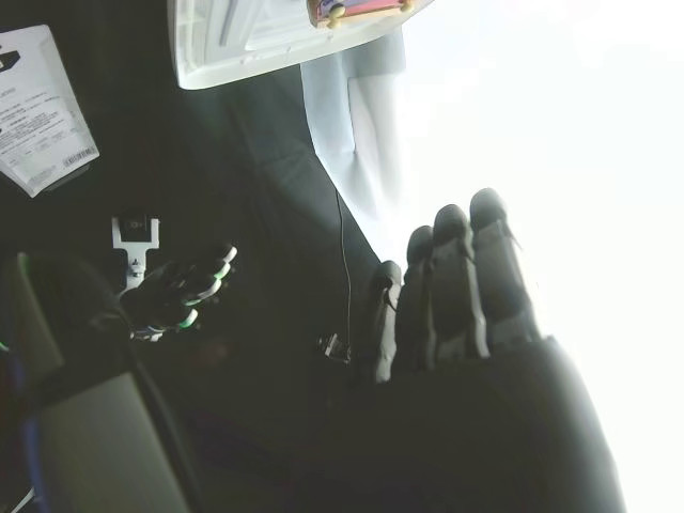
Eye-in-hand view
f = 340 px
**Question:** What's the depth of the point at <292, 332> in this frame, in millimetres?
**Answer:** 697 millimeters

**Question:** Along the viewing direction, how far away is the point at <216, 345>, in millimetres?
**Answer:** 691 millimeters

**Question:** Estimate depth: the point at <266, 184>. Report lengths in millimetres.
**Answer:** 665 millimeters

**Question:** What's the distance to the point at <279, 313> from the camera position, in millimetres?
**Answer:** 692 millimeters

